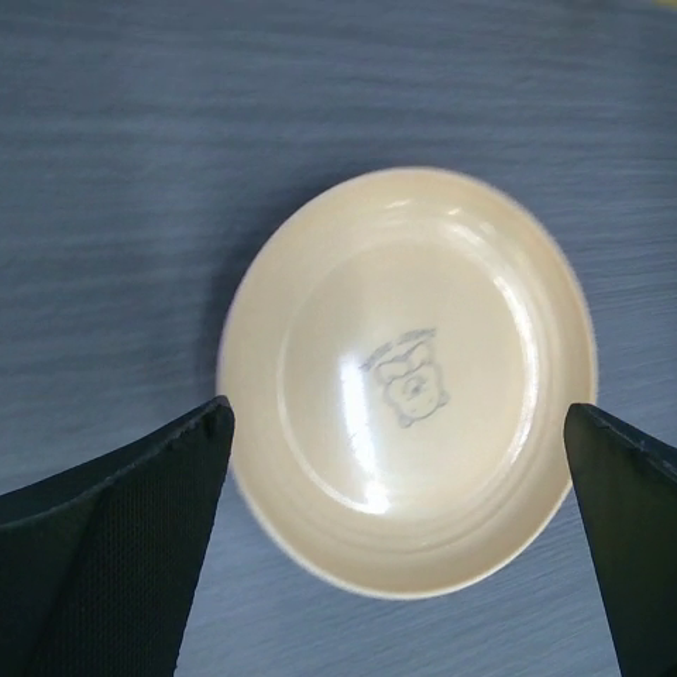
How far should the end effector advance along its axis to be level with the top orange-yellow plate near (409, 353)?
The top orange-yellow plate near (409, 353): 10.0 cm.
